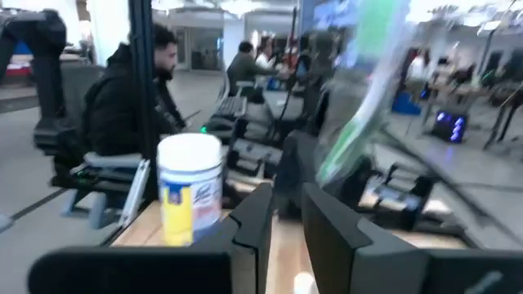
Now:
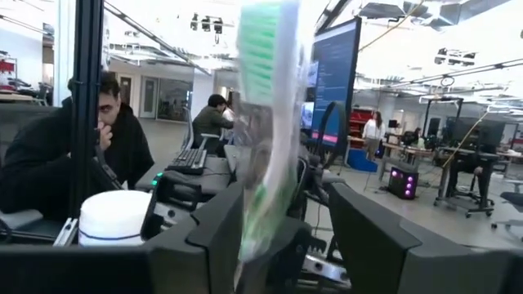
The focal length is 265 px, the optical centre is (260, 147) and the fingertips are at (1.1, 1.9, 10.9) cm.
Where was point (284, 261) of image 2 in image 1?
[351, 186]
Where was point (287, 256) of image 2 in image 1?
[352, 182]
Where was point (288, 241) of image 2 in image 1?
[354, 170]
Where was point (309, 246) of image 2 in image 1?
[370, 175]
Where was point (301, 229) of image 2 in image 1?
[365, 161]
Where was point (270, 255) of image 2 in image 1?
[344, 178]
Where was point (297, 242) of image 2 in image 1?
[361, 171]
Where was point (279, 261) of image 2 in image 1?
[348, 185]
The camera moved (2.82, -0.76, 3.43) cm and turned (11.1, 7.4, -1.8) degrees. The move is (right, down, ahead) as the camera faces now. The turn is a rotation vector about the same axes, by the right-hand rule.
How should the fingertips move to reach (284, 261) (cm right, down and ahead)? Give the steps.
In image 1: (351, 186)
Lens distortion: small
Corrected for the turn = (351, 186) rotated by (-11.1, -7.4, 1.8) degrees = (315, 241)
Disparity in x = 315 - 284 = 31 px
Pixels from centre = 315 - 260 = 55 px
Depth = (focal length × move right - pixels from centre × move ahead) / disparity = (265 × 2.82 - 55 × 3.43) / 31 = (747.3 - 188.65) / 31 = 558.65 / 31 = 18.0 cm
Right of the camera = (x - centre x) × depth / focal length = (284 - 260) × 18.0 / 265 = 1.6 cm
Down from the camera = (y - centre y) × depth / focal length = (261 - 147) × 18.0 / 265 = 7.7 cm
Offset = (right, down, depth) - fingertips = (1.6, 7.7, 18.0) - (1.1, 1.9, 10.9) = (0.5, 5.8, 7.1) cm
Between the fingers? no
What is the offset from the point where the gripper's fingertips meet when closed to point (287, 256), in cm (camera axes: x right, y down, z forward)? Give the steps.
In image 1: (352, 182)
Lens distortion: small
Corrected for the turn = (352, 182) rotated by (-11.1, -7.4, 1.8) degrees = (316, 236)
Disparity in x = 316 - 287 = 29 px
Pixels from centre = 316 - 260 = 56 px
Depth = (focal length × move right - pixels from centre × move ahead) / disparity = (265 × 2.82 - 56 × 3.43) / 29 = (747.3 - 192.08) / 29 = 555.22 / 29 = 19.1 cm
Right of the camera = (x - centre x) × depth / focal length = (287 - 260) × 19.1 / 265 = 1.9 cm
Down from the camera = (y - centre y) × depth / focal length = (256 - 147) × 19.1 / 265 = 7.9 cm
Offset = (right, down, depth) - fingertips = (1.9, 7.9, 19.1) - (1.1, 1.9, 10.9) = (0.8, 6.0, 8.2) cm
Between the fingers? no
